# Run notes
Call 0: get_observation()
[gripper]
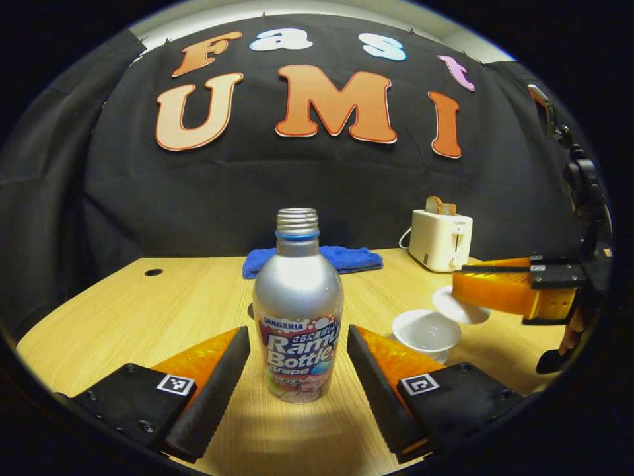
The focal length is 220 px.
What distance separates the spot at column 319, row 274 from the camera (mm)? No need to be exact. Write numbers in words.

one hundred twenty-one millimetres

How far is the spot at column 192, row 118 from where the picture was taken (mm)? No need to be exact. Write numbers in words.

four hundred fifty-five millimetres

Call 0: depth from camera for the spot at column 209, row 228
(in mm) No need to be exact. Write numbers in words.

five hundred fifty-five millimetres

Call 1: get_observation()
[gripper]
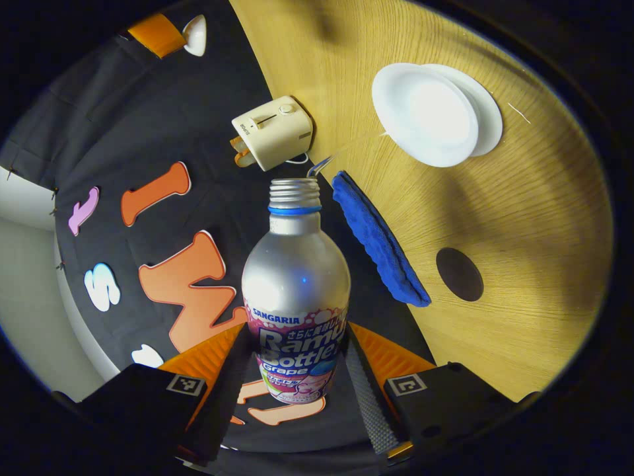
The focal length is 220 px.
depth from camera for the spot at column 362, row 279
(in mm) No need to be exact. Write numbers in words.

five hundred thirty-two millimetres

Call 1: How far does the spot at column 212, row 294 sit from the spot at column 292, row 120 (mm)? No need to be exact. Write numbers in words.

five hundred fifteen millimetres

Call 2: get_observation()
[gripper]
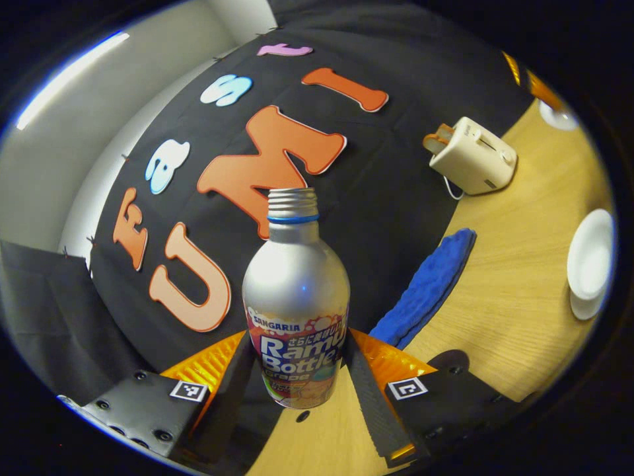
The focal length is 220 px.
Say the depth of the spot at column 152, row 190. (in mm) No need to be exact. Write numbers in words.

six hundred six millimetres

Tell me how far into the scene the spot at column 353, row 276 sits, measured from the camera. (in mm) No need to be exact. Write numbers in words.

four hundred eighty millimetres

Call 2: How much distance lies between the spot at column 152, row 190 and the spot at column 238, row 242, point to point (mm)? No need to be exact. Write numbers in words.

four hundred ninety-one millimetres

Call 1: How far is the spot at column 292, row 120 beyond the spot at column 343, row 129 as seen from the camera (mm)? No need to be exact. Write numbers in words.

sixty-two millimetres

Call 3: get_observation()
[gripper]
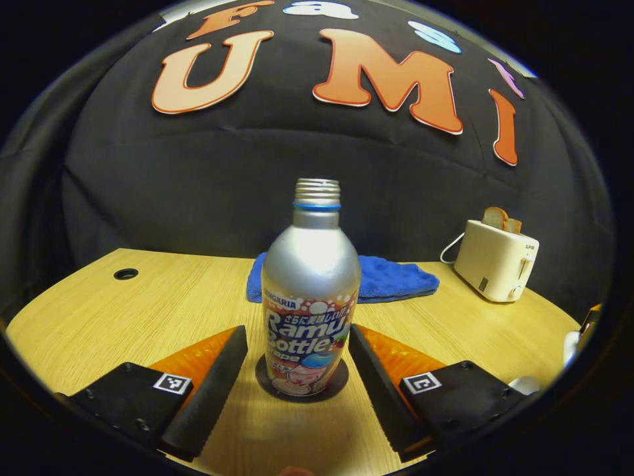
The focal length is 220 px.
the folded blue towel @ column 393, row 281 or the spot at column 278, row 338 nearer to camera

the spot at column 278, row 338

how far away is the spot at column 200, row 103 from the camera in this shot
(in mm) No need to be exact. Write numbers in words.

two hundred ninety-six millimetres

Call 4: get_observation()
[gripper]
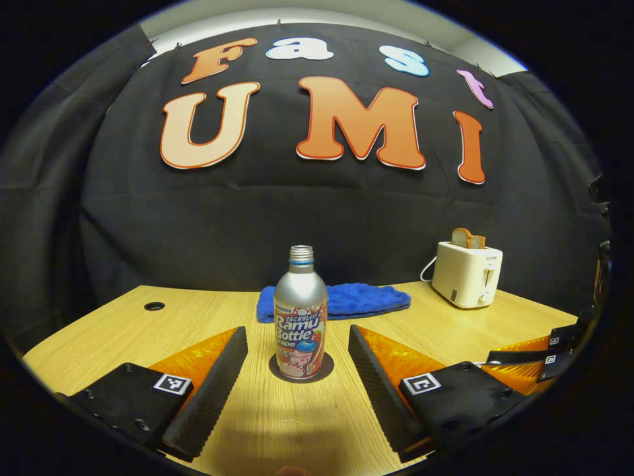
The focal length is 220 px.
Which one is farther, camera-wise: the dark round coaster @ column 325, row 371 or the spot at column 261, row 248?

the spot at column 261, row 248

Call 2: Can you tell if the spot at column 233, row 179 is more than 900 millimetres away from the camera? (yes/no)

no

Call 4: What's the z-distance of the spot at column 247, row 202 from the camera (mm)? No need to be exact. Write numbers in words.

four hundred seventy-six millimetres

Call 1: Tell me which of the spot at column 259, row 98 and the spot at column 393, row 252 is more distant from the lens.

the spot at column 259, row 98

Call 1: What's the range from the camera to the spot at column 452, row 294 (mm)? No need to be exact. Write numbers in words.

two hundred eighty-one millimetres

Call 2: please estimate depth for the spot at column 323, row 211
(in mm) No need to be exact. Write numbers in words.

four hundred ninety-one millimetres

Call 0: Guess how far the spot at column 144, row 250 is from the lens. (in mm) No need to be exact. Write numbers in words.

five hundred thirty-three millimetres

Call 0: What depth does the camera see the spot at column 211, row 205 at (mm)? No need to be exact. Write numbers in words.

five hundred thirty-five millimetres

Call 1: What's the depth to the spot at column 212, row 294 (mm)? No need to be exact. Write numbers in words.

four hundred eighty-seven millimetres

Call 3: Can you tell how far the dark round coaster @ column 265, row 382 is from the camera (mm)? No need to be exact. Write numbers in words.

one hundred forty-two millimetres

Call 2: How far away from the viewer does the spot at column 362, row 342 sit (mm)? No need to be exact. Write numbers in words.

one hundred fifteen millimetres

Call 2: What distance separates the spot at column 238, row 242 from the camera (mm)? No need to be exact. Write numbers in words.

four hundred ninety-six millimetres

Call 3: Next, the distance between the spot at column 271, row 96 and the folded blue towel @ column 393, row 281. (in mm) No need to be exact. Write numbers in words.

four hundred forty-four millimetres

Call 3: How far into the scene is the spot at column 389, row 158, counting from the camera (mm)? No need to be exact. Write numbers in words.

three hundred eighty-four millimetres

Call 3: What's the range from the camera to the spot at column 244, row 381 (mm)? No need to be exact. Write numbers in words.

one hundred forty-three millimetres

